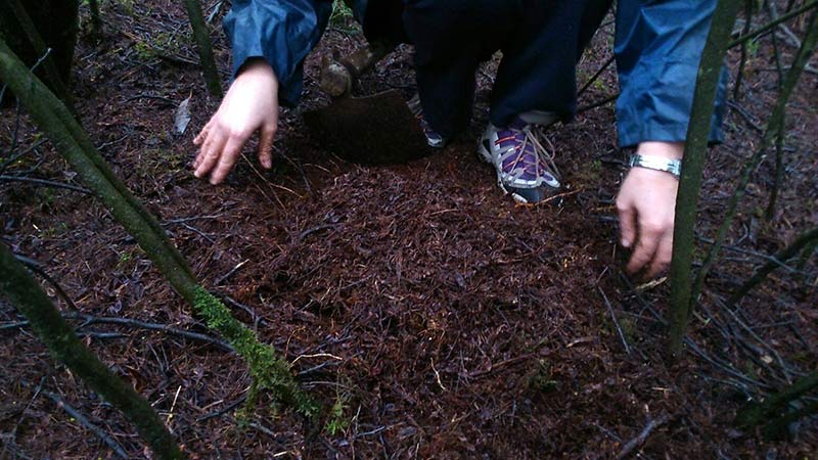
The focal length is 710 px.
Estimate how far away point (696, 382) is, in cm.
92.9
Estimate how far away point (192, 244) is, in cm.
102.3
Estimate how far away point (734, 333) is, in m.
1.001
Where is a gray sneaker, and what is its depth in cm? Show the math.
Pixel: (523, 156)
Edge pixels: (511, 122), (537, 201)
Apparent span = √((537 − 511)² + (201 − 122)²) = 83 px
True span ≈ 14.3 cm
Distance = focal length × true span / apparent span = 710 × 14.3 / 83 = 122.3 cm
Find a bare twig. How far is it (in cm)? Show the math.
Pixel: (615, 320)
Edge pixels: (598, 285), (629, 354)
Apparent span = √((629 − 598)² + (354 − 285)²) = 76 px
True span ≈ 10.0 cm
Distance = focal length × true span / apparent span = 710 × 10.0 / 76 = 93.4 cm
